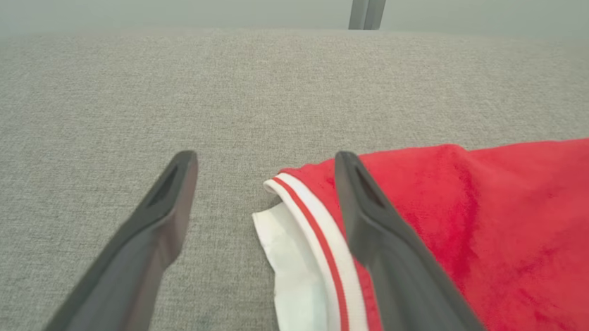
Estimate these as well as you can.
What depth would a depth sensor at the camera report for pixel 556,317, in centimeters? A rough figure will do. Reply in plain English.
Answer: From where the picture was taken, pixel 556,317 is about 14 centimetres away.
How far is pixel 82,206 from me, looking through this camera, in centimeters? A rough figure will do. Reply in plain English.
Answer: The picture puts pixel 82,206 at a depth of 19 centimetres.
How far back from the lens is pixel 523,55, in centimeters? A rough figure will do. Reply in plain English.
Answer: The z-distance from the camera to pixel 523,55 is 36 centimetres.
